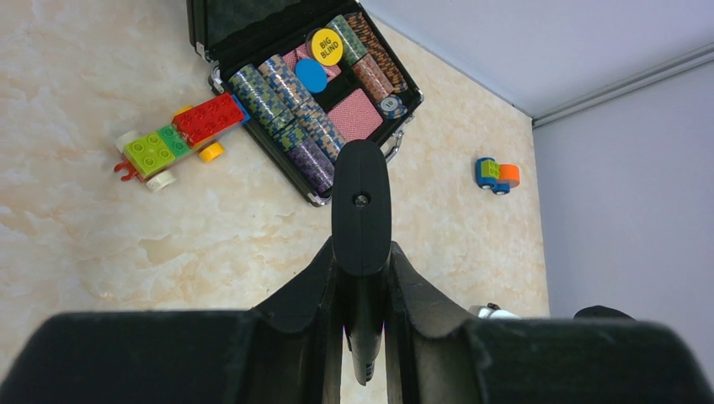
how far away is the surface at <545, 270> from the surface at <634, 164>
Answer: 29.9 centimeters.
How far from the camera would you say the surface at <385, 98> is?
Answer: 57.5 centimeters.
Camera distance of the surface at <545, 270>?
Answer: 82.3 centimeters.
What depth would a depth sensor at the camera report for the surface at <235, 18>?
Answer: 41.0 centimeters.
